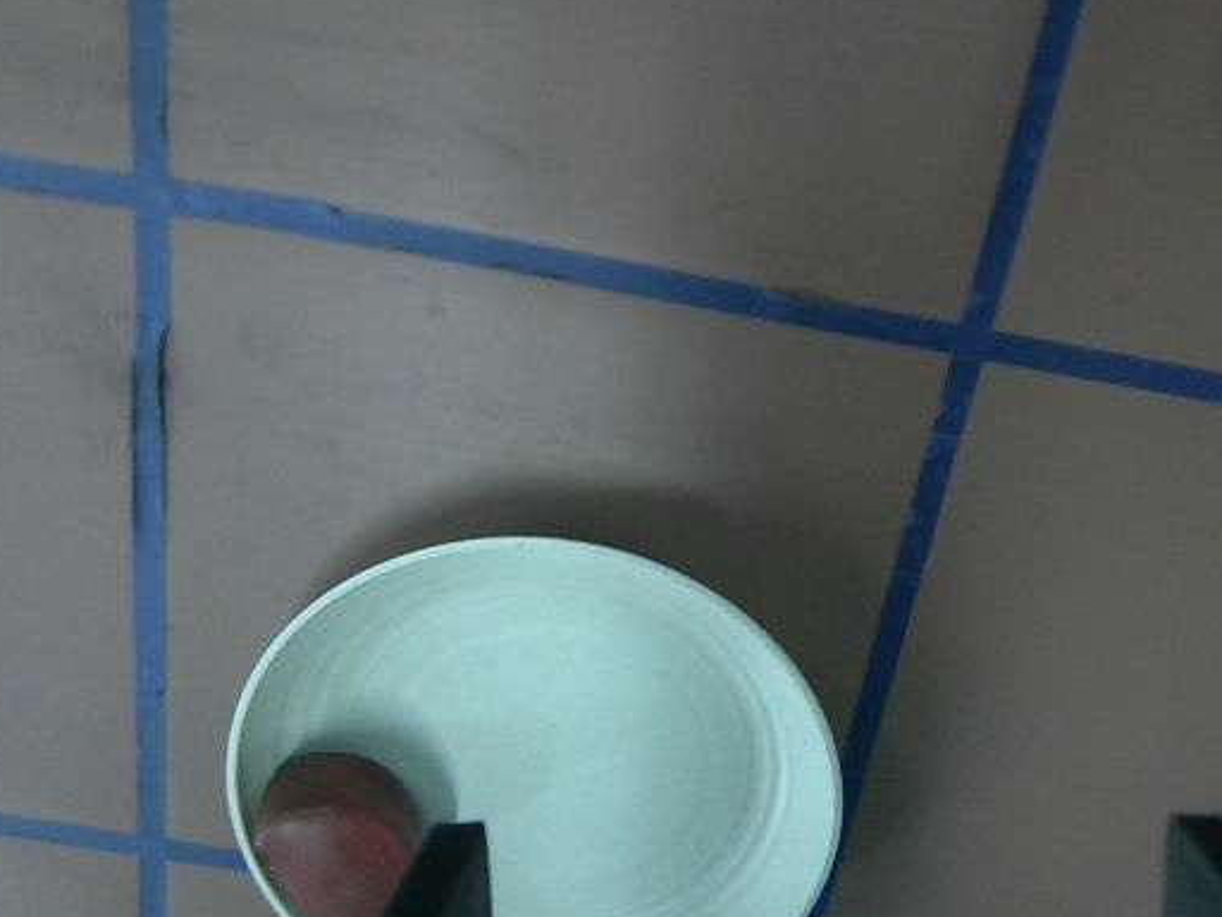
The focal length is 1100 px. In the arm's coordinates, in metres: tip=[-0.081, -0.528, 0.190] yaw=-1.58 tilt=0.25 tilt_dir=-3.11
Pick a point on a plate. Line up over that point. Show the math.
Plate: at (583, 755)
Where the gripper would land: (767, 415)
Gap right in the picture ≈ -0.063 m
Gap up in the picture ≈ -0.124 m
Picture right, in the arm's axes = (cos(yaw), sin(yaw)) = (cos(-1.58), sin(-1.58)) = (-0.009, -1.000)
Picture up, in the arm's axes = (-sin(yaw), cos(yaw)) = (1.000, -0.009)
Move = gap right · picture right + gap up · picture up = -0.063 · (-0.009, -1.000) + (-0.124) · (1.000, -0.009) = (-0.123, 0.064) m
New position = tip + move = (-0.081, -0.528) + (-0.123, 0.064) = (-0.204, -0.464) m
Length of the move = √((-0.123)² + 0.064²) = 0.139 m
Already lined up (within 0.02 m)? 0.139 ≥ 0.02, so no
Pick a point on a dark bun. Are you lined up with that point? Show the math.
Dark bun: at (335, 825)
Where the gripper would land: (767, 415)
Gap right in the picture ≈ -0.137 m
Gap up in the picture ≈ -0.122 m
Picture right, in the arm's axes = (cos(yaw), sin(yaw)) = (cos(-1.58), sin(-1.58)) = (-0.009, -1.000)
Picture up, in the arm's axes = (-sin(yaw), cos(yaw)) = (1.000, -0.009)
Move = gap right · picture right + gap up · picture up = -0.137 · (-0.009, -1.000) + (-0.122) · (1.000, -0.009) = (-0.121, 0.138) m
New position = tip + move = (-0.081, -0.528) + (-0.121, 0.138) = (-0.202, -0.390) m
Length of the move = √((-0.121)² + 0.138²) = 0.184 m
Lined up (within 0.02 m)? 0.184 ≥ 0.02, so no
